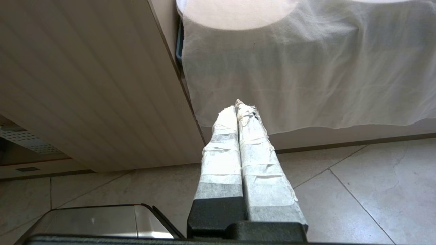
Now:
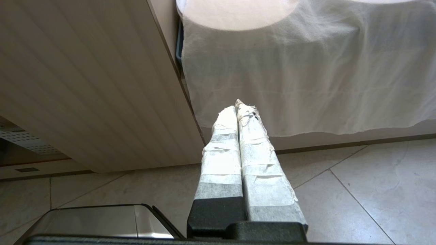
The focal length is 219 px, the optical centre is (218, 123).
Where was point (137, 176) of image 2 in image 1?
[137, 175]
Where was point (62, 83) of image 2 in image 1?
[63, 83]
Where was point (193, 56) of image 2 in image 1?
[194, 56]
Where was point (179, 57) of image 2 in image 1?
[179, 56]
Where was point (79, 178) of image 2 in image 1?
[79, 178]
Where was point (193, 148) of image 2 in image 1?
[193, 148]
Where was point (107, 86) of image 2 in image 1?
[107, 86]
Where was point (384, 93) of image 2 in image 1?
[383, 92]
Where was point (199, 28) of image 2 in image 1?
[199, 27]
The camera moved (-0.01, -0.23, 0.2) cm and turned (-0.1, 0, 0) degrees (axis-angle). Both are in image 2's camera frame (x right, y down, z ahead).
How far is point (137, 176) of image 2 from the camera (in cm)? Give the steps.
In image 1: (137, 175)
Lens distortion: small
Corrected for the turn = (137, 175) rotated by (0.1, 0, 0) degrees = (137, 175)
Disparity in y = 175 - 176 = -1 px, too small to triangulate
Depth by eye ≈ 78.2 cm
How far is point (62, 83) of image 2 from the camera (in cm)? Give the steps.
In image 1: (63, 83)
Lens distortion: small
Corrected for the turn = (63, 83) rotated by (0.1, 0, 0) degrees = (63, 83)
Disparity in x = 63 - 62 = 1 px, too small to triangulate
Depth by eye ≈ 41.0 cm
